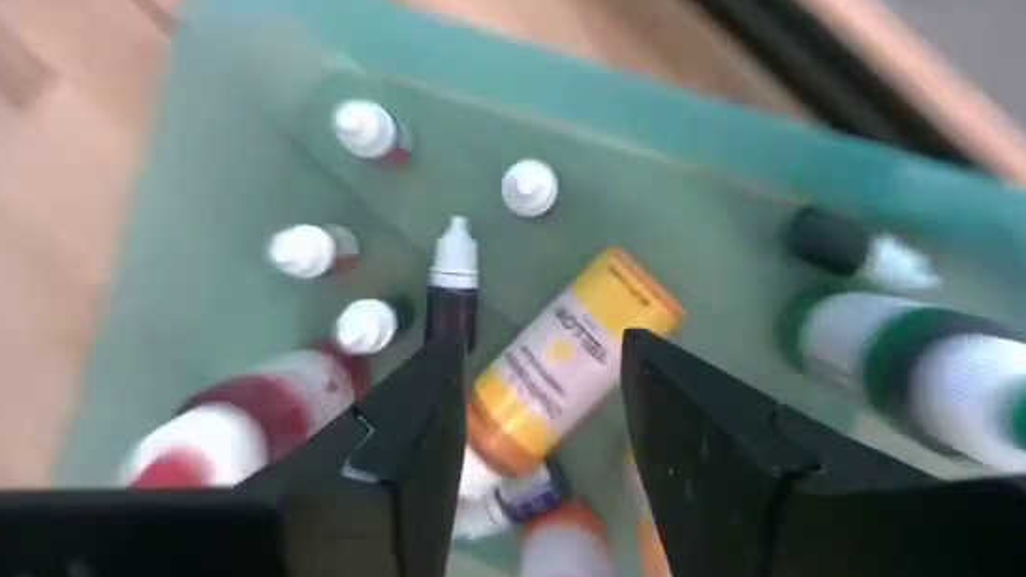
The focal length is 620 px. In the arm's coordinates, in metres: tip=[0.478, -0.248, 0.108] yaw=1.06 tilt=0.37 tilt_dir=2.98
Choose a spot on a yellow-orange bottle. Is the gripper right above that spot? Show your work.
Yellow-orange bottle: at (549, 376)
Going straight down, the gripper lands at: (569, 313)
Error right in the image ≈ -0.007 m
Error up in the image ≈ -0.020 m
Image right, in the arm's axes = (cos(yaw), sin(yaw)) = (cos(1.06), sin(1.06)) = (0.489, 0.872)
Image up, in the arm's axes = (-sin(yaw), cos(yaw)) = (-0.872, 0.489)
Move = error right · image right + error up · image up = -0.007 · (0.489, 0.872) + (-0.020) · (-0.872, 0.489) = (0.014, -0.016) m
Goal = tip + move = (0.478, -0.248) + (0.014, -0.016) = (0.492, -0.264) m
Length of the move = √(0.014² + (-0.016)²) = 0.021 m
Lined up (within 0.02 m)? 0.021 ≥ 0.02, so no
